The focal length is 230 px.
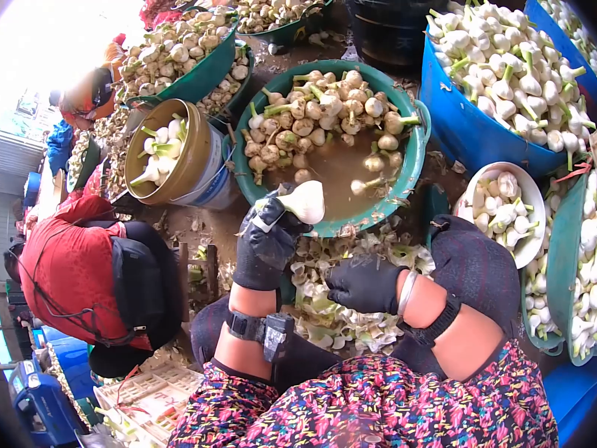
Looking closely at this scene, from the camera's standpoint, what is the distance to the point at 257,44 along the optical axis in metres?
0.909

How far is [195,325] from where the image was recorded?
1.112ft

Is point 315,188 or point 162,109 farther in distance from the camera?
point 162,109

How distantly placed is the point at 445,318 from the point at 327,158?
21.61 inches

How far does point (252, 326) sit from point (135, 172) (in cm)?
61.5

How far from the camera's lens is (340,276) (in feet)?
0.926

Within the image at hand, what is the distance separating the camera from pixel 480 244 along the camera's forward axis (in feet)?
0.861

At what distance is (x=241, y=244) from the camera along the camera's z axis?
0.297 m

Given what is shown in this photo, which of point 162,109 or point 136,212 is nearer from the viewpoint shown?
point 162,109

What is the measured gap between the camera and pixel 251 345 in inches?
10.96

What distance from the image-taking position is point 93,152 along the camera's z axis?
1102 mm

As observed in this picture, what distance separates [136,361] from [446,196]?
1275 mm

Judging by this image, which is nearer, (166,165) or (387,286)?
(387,286)

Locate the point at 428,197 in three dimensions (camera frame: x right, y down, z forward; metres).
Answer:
(0.395, -0.080, 0.616)

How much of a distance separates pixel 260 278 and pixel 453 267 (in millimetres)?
285

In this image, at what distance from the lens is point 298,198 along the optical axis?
28.0cm

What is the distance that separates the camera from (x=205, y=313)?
1.187ft

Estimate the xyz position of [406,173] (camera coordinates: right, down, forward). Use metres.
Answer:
(0.289, -0.135, 0.560)

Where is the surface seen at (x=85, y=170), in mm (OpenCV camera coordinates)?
(-1442, -362, 1021)

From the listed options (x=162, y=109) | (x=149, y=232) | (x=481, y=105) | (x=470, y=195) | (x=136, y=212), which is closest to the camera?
(x=481, y=105)

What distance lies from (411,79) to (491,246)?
76.3cm

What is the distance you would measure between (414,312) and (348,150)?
51.3 cm

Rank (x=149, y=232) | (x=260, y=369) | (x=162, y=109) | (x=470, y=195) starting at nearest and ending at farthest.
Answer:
(x=260, y=369) < (x=470, y=195) < (x=162, y=109) < (x=149, y=232)
